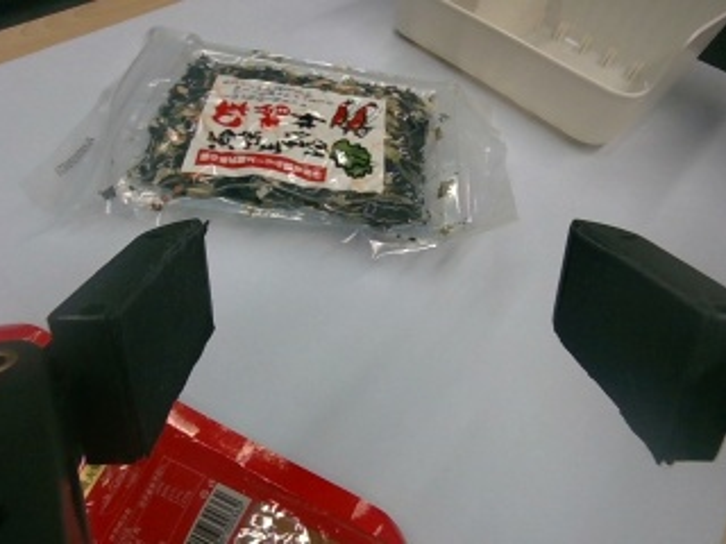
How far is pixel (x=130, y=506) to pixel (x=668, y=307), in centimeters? 19 centimeters
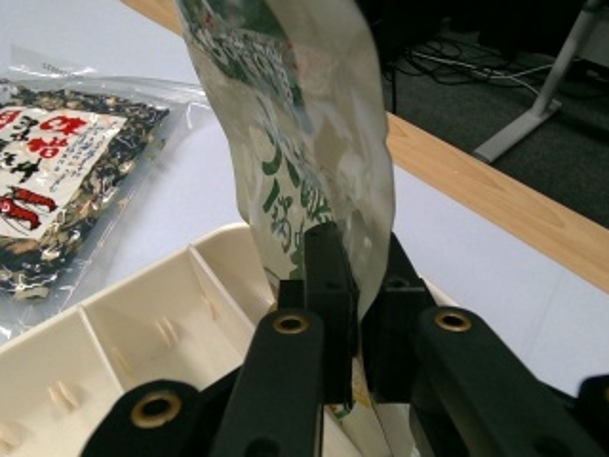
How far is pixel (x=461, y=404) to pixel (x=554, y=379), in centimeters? 19 centimeters
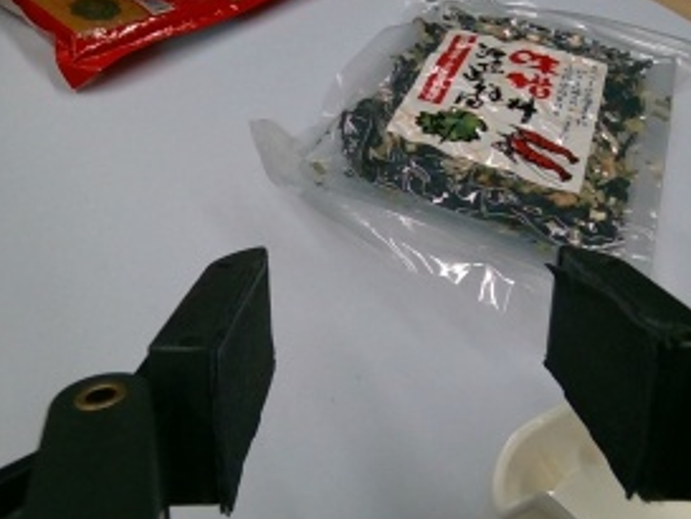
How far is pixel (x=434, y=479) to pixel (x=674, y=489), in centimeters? 13 centimeters
